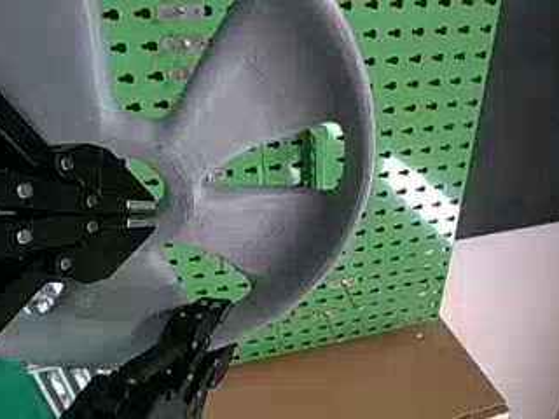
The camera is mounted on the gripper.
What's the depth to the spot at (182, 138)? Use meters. I'd estimate 0.199 m.
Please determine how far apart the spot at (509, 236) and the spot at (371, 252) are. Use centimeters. Looks like 52.2 cm.
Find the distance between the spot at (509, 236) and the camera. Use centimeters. Somewhere near 113.8 cm.
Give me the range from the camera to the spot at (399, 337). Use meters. The camera is 1.113 m from the spot at (399, 337).
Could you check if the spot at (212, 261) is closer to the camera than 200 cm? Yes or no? yes
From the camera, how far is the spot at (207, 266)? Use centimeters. Roughly 88.7 cm from the viewpoint.
